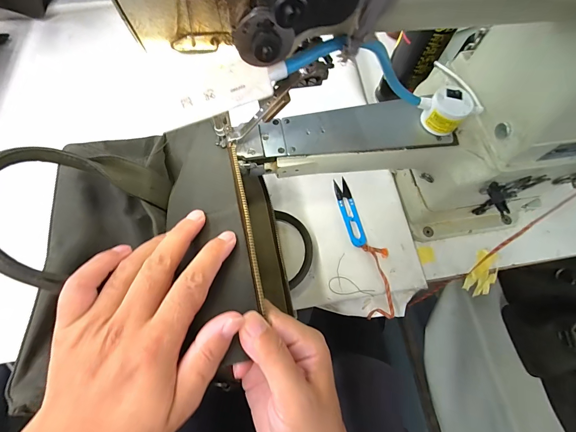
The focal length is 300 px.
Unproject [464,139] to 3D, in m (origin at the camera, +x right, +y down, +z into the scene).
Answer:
(0.181, -0.079, 0.304)

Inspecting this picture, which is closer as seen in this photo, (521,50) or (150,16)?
(150,16)

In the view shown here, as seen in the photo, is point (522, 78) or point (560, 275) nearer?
point (522, 78)

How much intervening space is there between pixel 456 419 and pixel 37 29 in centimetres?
117.4

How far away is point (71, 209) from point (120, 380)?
176 millimetres

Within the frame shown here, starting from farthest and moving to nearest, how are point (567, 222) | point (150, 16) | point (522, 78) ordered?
point (567, 222) > point (522, 78) > point (150, 16)

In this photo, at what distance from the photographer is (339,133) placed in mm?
290

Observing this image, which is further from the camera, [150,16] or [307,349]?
[307,349]

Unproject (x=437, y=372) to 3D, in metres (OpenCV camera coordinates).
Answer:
(0.361, 0.377, 0.712)

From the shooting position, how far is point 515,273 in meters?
0.531

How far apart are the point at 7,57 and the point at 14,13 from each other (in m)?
0.135

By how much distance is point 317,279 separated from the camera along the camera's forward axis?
0.372 meters

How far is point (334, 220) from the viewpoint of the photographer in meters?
0.402

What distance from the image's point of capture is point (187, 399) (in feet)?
0.596

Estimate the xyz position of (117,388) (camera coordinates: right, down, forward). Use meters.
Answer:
(-0.096, 0.097, 0.166)

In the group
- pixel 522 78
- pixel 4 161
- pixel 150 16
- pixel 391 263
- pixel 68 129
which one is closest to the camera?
pixel 150 16

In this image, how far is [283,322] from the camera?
0.218 m

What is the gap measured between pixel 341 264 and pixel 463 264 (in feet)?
0.590

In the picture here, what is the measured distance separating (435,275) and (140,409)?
37.6 cm

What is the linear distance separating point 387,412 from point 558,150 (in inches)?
15.96

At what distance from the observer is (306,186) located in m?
0.425

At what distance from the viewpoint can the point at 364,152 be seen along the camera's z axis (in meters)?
0.289

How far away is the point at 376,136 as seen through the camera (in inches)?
11.41
